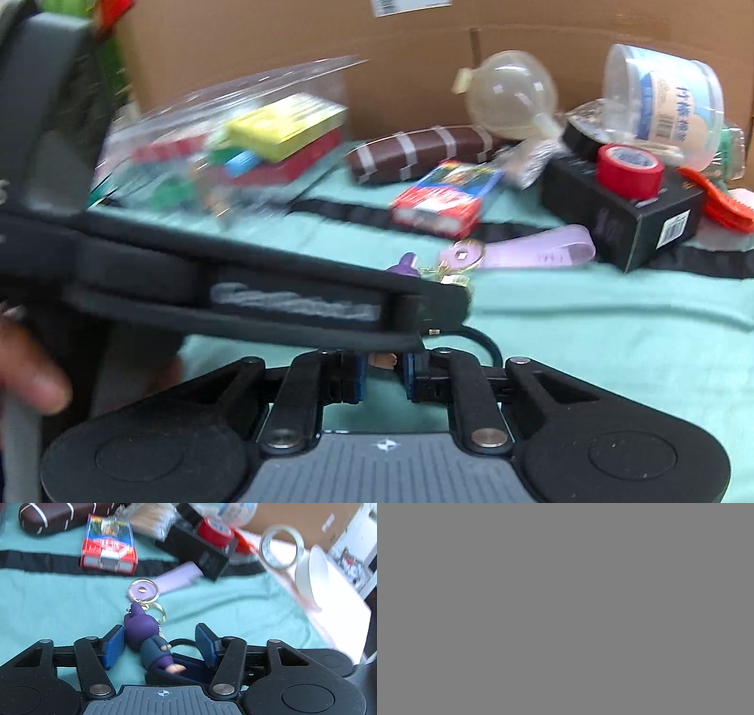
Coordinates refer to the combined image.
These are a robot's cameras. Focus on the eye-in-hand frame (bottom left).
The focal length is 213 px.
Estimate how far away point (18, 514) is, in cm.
22.4
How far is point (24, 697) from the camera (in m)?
0.048
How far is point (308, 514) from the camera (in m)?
0.606
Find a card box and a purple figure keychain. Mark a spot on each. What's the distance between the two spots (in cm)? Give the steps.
Card box: pixel (110, 545), depth ≈ 22.5 cm
Purple figure keychain: pixel (146, 637), depth ≈ 14.2 cm
Difference across the image ≈ 8.9 cm
Depth difference = 22.5 - 14.2 = 8.3 cm
Distance = sqrt(difference across the image^2 + depth difference^2) = sqrt(8.9^2 + 8.3^2) = 12.2 cm
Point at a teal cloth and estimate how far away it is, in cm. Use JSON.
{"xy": [13, 612], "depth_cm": 13.8}
